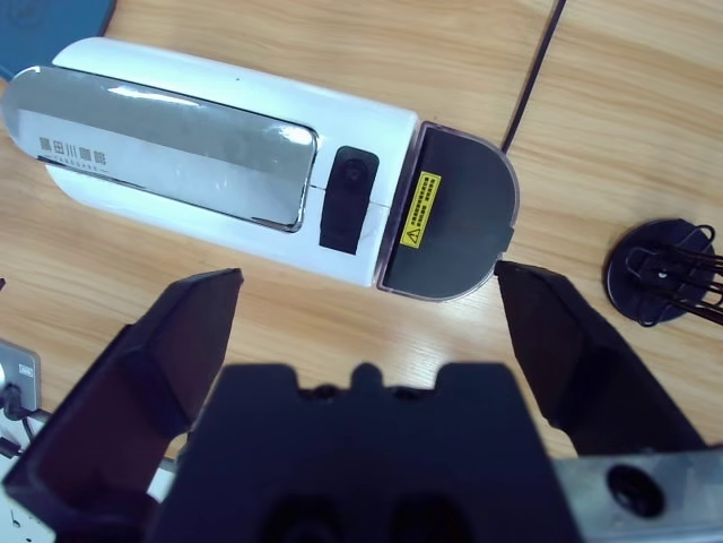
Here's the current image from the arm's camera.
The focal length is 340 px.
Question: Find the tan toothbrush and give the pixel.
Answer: There isn't a tan toothbrush in this view.

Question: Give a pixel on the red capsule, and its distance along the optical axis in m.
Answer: I can't answer that: there isn't a red capsule in the photo.

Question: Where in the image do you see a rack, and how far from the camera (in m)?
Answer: <667, 272>, 0.34 metres

